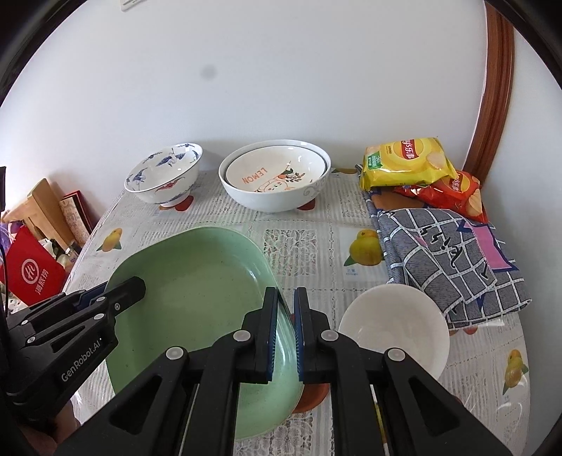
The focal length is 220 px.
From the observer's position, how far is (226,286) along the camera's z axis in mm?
158

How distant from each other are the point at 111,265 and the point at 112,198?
16.04 inches

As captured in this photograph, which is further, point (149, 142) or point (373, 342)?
point (149, 142)

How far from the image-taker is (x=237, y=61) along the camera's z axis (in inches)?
12.40

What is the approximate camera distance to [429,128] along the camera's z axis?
382 mm

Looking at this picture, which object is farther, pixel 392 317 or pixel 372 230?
pixel 372 230

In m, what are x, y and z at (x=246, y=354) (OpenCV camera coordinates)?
(-0.015, 0.042, 0.071)

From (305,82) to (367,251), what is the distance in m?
0.345

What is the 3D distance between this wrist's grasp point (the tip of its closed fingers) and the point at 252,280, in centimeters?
3.8

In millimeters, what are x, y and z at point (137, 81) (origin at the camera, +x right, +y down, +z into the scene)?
(-348, -371, 313)

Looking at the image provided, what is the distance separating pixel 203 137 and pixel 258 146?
0.140 meters

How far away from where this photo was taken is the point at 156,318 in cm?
14.8

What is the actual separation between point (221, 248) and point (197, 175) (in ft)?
0.984

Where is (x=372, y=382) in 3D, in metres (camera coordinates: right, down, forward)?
(0.032, 0.052, 0.061)

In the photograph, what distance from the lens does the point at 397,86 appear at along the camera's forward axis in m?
0.328

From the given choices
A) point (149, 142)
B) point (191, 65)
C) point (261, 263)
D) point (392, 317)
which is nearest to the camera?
point (261, 263)

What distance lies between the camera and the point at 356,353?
6.5 centimetres

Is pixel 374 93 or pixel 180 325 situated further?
pixel 374 93

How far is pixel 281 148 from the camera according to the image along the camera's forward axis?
0.424 meters

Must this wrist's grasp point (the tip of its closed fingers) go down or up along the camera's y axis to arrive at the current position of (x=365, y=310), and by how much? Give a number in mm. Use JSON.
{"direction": "down", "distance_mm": 36}

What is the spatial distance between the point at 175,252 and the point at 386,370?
0.156 metres

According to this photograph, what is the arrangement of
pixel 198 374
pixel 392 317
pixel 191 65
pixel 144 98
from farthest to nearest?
pixel 144 98, pixel 191 65, pixel 392 317, pixel 198 374

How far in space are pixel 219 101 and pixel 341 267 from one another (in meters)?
0.408

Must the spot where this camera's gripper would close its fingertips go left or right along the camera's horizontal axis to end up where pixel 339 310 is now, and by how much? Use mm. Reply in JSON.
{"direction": "right", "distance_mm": 64}

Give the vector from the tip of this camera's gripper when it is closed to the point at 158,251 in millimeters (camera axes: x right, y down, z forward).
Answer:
(-99, -27, 18)

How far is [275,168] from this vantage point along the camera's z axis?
434 mm

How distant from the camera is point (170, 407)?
0.135ft
